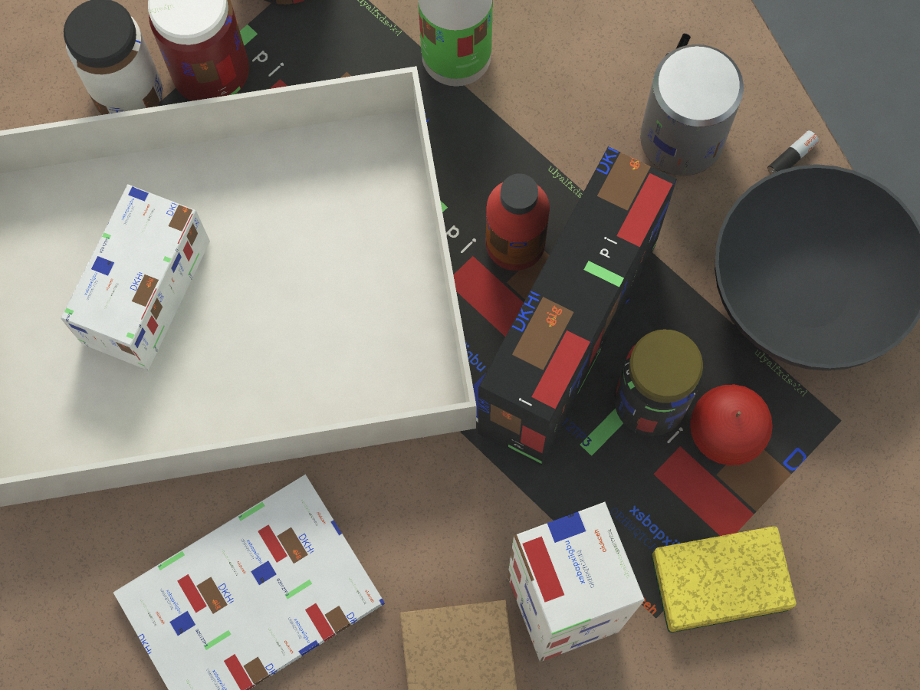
1. Compute the norm of the vector from pixel [149, 46] to the box at [573, 306]. Use cm. Digits only.
49
2. Could you work out the distance between pixel [819, 286] and the sponge at [723, 579]? Use cm. Digits only.
27
3. Camera distance of the bottle at [517, 222]? Use cm. Digits only.
126
4. Tell me the distance from the camera to the book at [250, 595]. Use cm. Digits only.
126
5. Assess if the box at [573, 306] is at a larger distance from the camera than pixel [149, 46]. True or false?
False.
6. Report the depth value at pixel [419, 401]. Use cm. Digits only.
132
7. How far does the sponge at [723, 579] lie from the point of view of this shot? Use cm. Digits only.
125
